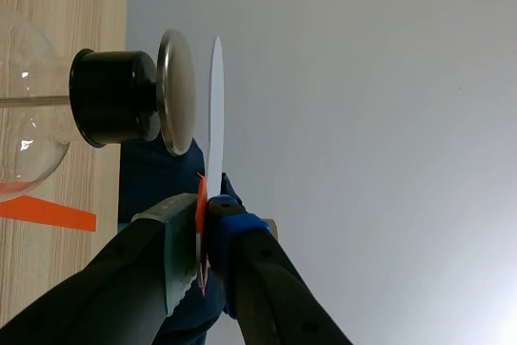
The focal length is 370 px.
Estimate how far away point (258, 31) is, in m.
0.88
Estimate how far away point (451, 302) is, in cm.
132.1
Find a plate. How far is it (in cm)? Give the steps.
Position in the image: (175, 91)
Endpoints: (175, 30), (175, 154)
Span in pixels = 154 - 30 = 124 px
Real span ≈ 4.6 cm
Distance = focal length × real span / span in pixels = 370 × 4.6 / 124 = 13.7 cm
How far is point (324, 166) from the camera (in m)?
1.04
